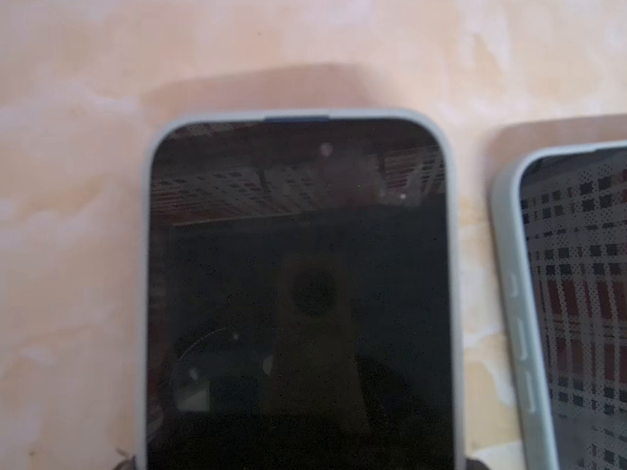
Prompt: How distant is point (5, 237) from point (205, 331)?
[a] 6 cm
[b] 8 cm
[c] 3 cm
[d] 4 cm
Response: [a]

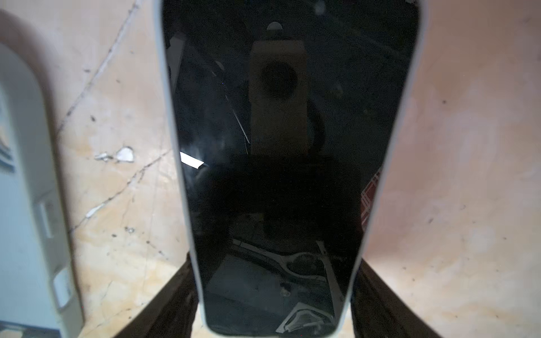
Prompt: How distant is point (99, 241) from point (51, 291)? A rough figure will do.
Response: 3 cm

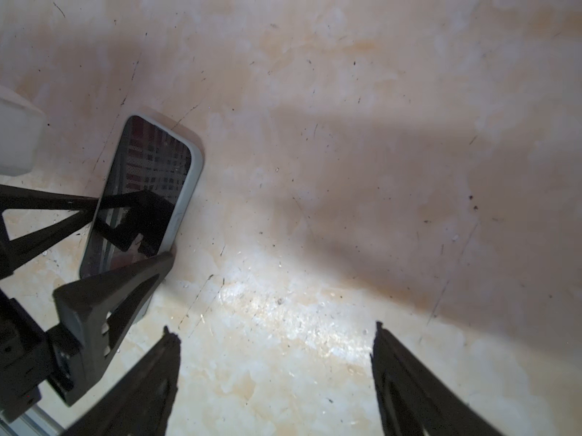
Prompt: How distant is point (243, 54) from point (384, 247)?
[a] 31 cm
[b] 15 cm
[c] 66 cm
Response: [b]

